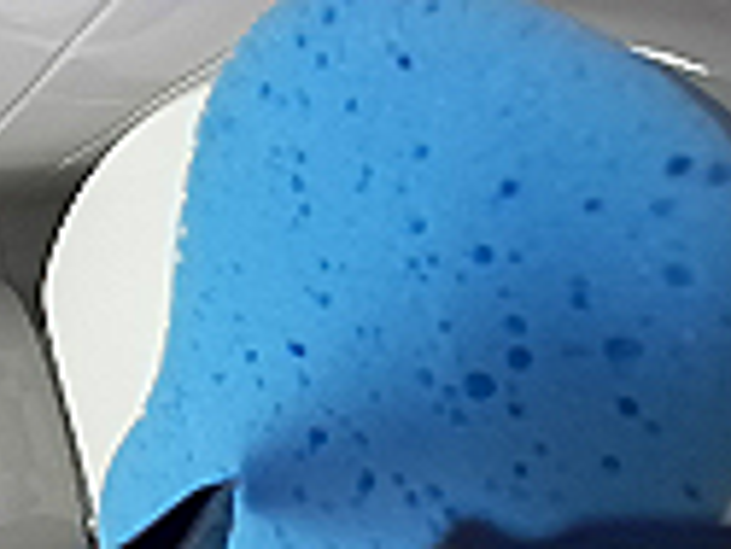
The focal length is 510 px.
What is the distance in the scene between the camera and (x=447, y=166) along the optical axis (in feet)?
0.276

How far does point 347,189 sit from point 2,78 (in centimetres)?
27.1

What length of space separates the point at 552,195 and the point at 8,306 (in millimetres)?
519

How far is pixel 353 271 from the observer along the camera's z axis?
0.098 m

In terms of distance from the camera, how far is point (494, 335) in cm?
8.4

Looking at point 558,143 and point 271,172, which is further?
point 271,172

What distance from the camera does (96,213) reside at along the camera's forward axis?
0.975 feet

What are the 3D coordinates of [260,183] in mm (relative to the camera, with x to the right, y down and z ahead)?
(-23, -20, 109)

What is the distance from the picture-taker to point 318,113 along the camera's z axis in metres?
0.096

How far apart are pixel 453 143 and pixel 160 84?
11.43 inches

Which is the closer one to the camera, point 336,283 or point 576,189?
point 576,189

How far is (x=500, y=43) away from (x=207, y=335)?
0.303 feet

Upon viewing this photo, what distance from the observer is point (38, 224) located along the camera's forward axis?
0.597 meters

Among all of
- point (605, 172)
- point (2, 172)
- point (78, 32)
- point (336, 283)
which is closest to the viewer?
point (605, 172)

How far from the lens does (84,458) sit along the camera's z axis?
0.370 meters

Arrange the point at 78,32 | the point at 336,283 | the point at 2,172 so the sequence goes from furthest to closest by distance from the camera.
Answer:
the point at 2,172 → the point at 78,32 → the point at 336,283

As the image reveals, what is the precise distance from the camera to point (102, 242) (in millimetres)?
298

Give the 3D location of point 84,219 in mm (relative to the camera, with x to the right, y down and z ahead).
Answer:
(-179, -36, 308)

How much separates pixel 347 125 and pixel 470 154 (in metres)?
0.024

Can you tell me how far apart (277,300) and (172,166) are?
165mm

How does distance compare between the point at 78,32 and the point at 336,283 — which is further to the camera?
the point at 78,32

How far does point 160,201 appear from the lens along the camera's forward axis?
25.5 centimetres

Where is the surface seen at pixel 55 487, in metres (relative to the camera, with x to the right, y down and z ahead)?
(-0.273, 0.189, 0.420)
